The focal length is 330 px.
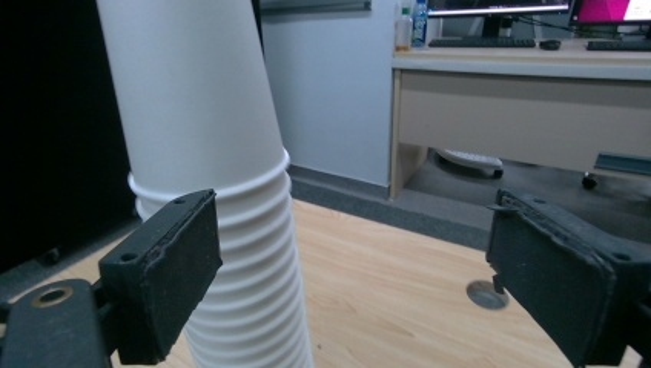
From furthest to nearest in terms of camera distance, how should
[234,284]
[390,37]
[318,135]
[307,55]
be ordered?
1. [318,135]
2. [307,55]
3. [390,37]
4. [234,284]

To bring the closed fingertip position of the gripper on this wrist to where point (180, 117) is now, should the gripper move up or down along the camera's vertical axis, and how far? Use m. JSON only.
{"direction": "up", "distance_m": 0.037}

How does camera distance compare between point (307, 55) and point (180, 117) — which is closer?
point (180, 117)

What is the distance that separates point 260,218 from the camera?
7.08 inches

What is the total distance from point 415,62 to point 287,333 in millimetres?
1403

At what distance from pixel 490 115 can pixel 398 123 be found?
402mm

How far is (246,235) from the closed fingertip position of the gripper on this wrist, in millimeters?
86

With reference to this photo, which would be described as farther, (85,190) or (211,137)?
(85,190)

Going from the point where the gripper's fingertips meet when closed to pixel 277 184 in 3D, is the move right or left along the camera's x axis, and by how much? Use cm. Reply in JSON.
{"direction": "left", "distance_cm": 3.6}

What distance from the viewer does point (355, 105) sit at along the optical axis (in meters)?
1.644

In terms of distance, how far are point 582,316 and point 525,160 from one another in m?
1.515

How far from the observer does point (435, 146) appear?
1555mm

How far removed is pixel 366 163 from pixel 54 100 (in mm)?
1324

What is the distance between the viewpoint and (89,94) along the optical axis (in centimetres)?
125.0

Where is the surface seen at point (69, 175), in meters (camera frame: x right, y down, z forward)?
(-0.988, -0.031, 1.283)

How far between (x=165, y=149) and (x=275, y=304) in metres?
0.110

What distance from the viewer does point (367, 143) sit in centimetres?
170.2

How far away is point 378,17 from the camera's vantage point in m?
1.408

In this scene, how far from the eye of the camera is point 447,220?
1545 millimetres

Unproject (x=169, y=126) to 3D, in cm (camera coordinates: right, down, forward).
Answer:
(-7.2, -2.6, 15.3)

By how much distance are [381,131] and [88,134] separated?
1.246 m

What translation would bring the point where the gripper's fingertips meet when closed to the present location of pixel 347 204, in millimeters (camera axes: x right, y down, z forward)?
(109, 102, 1603)

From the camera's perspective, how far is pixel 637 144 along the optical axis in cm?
112.3

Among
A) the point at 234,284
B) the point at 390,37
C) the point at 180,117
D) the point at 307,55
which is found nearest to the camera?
the point at 180,117

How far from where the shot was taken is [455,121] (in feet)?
4.765

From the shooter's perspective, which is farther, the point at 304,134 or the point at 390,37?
the point at 304,134

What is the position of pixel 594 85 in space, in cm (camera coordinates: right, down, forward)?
(91.6, -33.4, 112.2)
